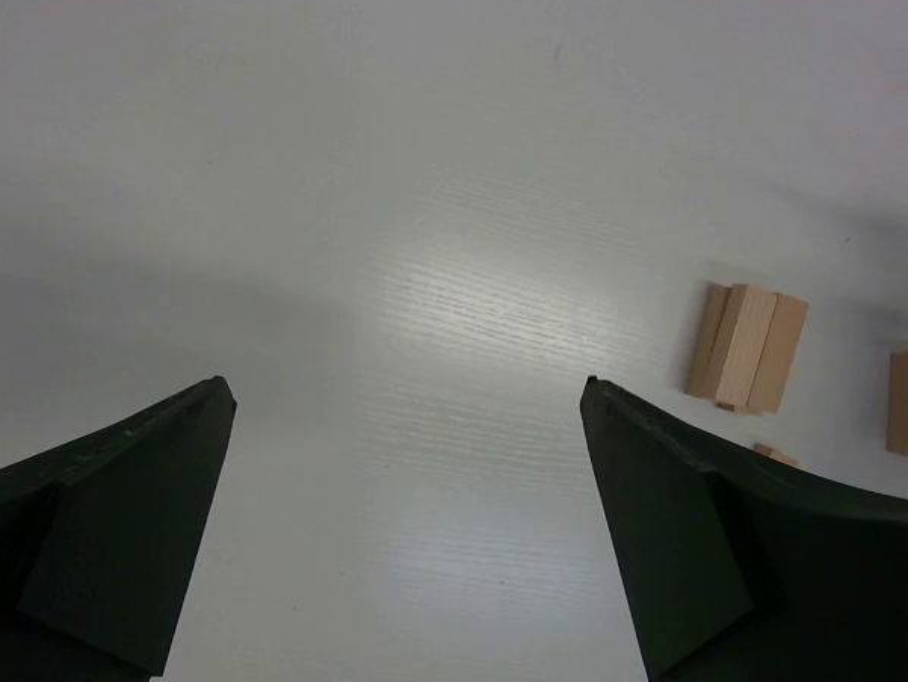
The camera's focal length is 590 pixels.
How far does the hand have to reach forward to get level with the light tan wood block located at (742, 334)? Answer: Around 14.6 cm forward.
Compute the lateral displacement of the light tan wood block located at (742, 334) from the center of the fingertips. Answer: Estimate: 20.3 cm right.
